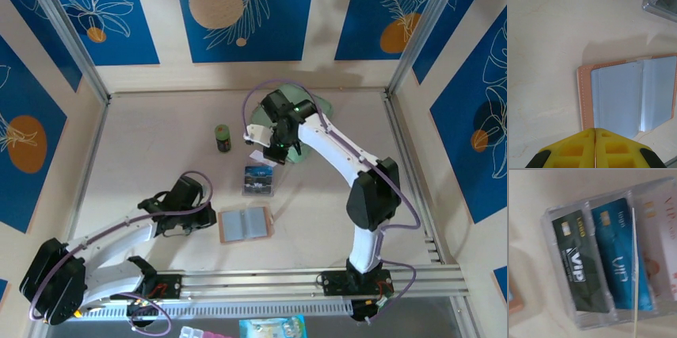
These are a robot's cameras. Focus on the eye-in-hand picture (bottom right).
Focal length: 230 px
depth reading for the spot at pixel column 607, row 183: 229 millimetres
the spot at pixel column 650, row 325 distance from lens: 234 millimetres
camera-to-spot at pixel column 595, row 337 distance: 241 millimetres
the spot at pixel column 615, row 280 depth: 198 millimetres
the spot at pixel column 662, row 264 distance from viewpoint: 178 millimetres
more distant: the spot at pixel column 599, row 280 or the spot at pixel column 521, row 304: The spot at pixel column 521, row 304
